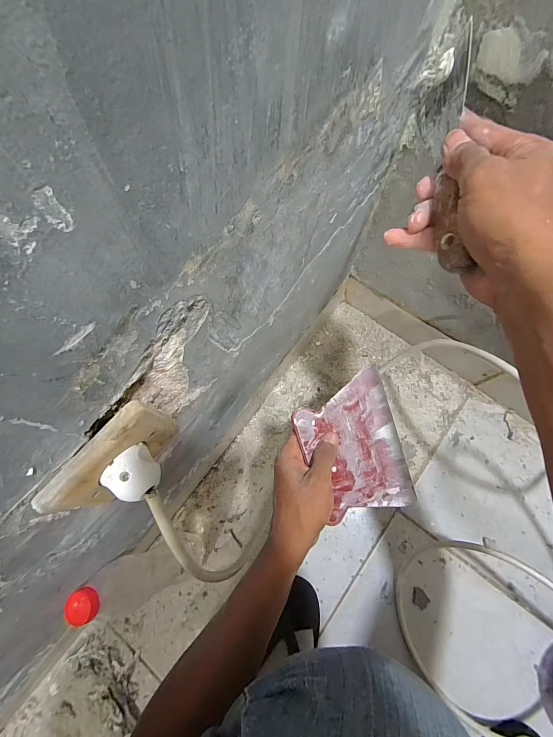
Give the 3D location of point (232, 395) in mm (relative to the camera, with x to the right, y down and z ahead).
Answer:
(-50, 31, 384)

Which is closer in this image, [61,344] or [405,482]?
[61,344]

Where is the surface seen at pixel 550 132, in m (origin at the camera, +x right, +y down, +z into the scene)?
(0.214, -0.184, 0.260)

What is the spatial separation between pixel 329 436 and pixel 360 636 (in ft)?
1.096

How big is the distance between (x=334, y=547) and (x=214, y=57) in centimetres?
57.3

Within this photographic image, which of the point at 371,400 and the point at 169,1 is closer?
the point at 169,1

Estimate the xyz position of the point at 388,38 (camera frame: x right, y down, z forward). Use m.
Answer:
(0.068, -0.199, 0.202)

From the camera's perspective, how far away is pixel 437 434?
22.56 inches

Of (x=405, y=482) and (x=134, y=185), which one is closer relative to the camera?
(x=134, y=185)

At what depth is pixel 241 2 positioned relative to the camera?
112mm

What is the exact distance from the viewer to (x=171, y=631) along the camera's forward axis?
49.1 centimetres

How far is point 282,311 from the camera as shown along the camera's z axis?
349 millimetres

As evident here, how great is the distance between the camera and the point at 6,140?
8.3cm

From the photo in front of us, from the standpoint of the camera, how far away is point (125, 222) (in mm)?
128

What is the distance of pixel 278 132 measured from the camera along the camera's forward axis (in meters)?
0.170

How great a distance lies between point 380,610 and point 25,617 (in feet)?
1.463

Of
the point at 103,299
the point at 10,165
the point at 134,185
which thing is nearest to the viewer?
the point at 10,165

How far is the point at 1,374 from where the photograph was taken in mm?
124

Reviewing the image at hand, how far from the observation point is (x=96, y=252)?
0.410ft

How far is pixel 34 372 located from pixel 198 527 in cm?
48.1

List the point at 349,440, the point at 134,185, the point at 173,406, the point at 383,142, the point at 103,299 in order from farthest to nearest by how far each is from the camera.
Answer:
the point at 349,440 > the point at 383,142 > the point at 173,406 > the point at 103,299 > the point at 134,185

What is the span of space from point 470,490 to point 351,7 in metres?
0.601
